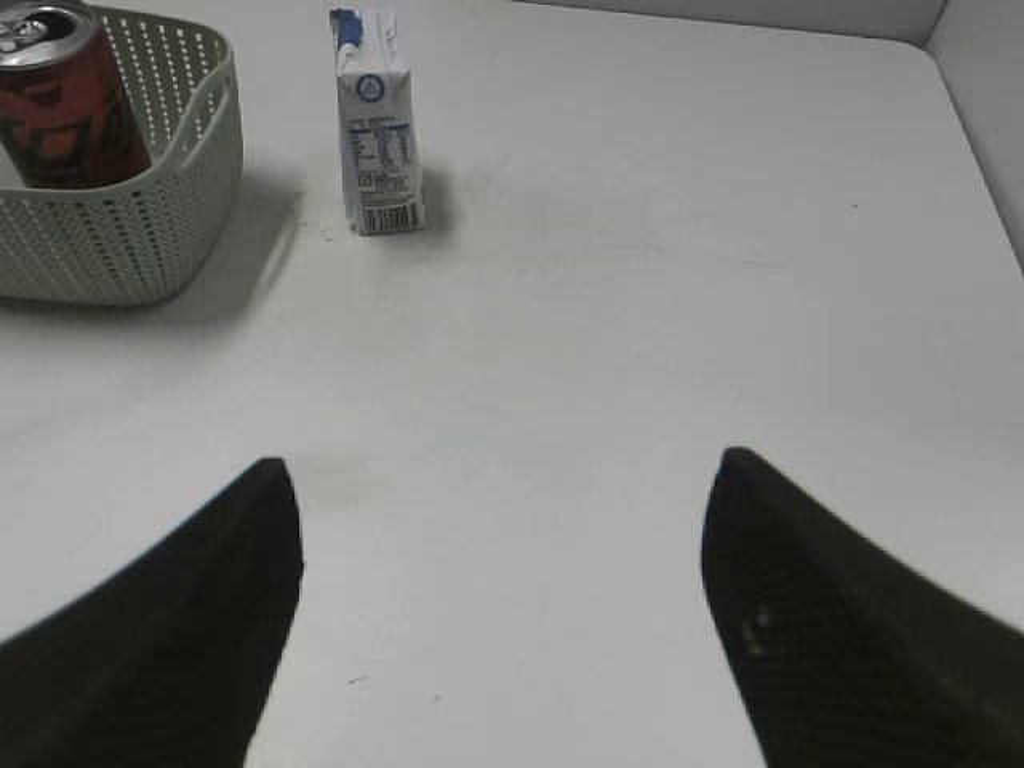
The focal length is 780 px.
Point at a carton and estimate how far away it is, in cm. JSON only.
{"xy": [378, 120], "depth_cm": 40.4}
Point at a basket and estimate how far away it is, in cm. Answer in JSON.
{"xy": [130, 192], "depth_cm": 35.3}
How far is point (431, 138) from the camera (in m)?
0.53
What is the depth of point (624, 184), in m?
0.50
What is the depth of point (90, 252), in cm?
36.8
